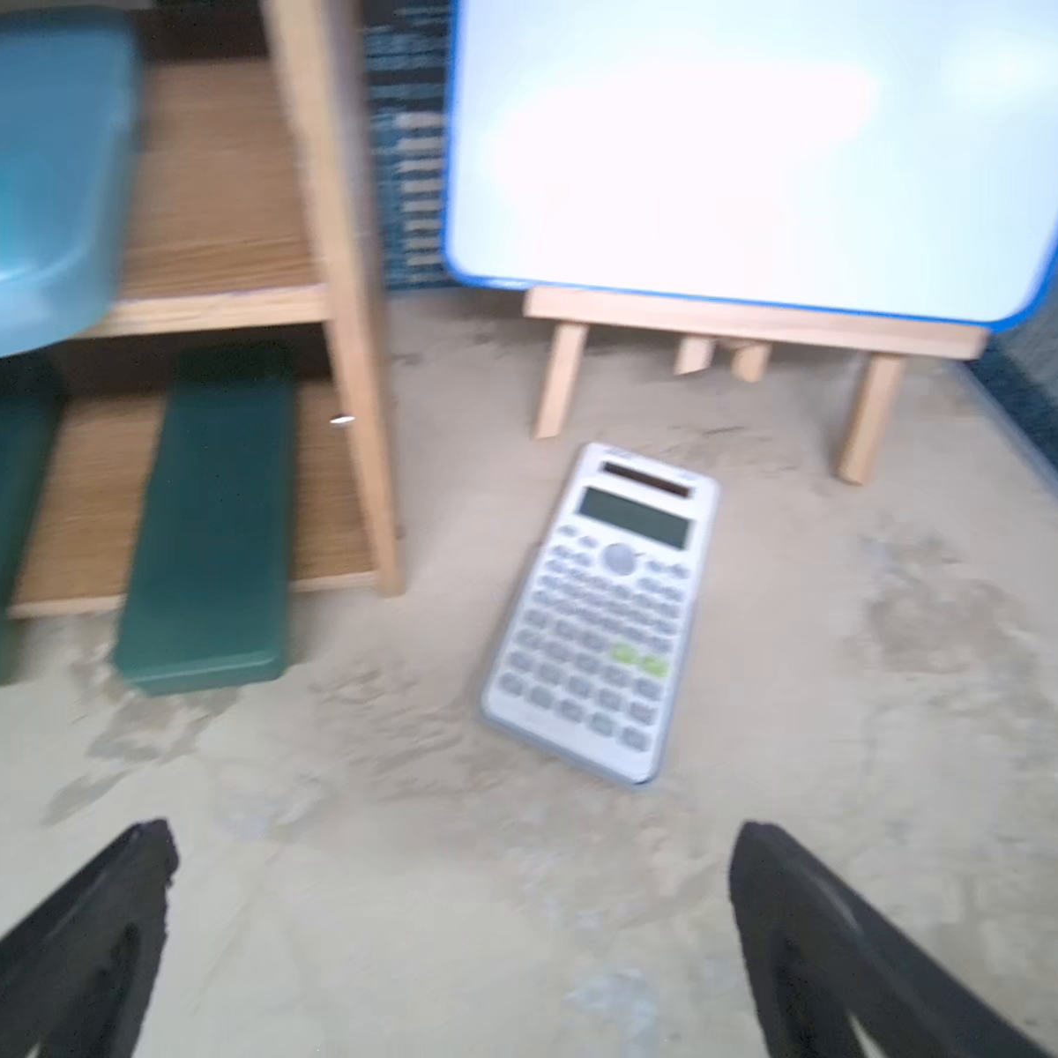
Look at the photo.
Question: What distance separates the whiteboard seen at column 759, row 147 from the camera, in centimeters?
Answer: That's 28.7 centimeters.

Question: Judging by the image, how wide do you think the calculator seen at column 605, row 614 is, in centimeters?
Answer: roughly 8.5 centimeters

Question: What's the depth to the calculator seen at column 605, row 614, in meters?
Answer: It's about 0.294 meters away.

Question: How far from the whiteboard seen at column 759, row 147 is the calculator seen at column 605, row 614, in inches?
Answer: 8.8 inches or so.

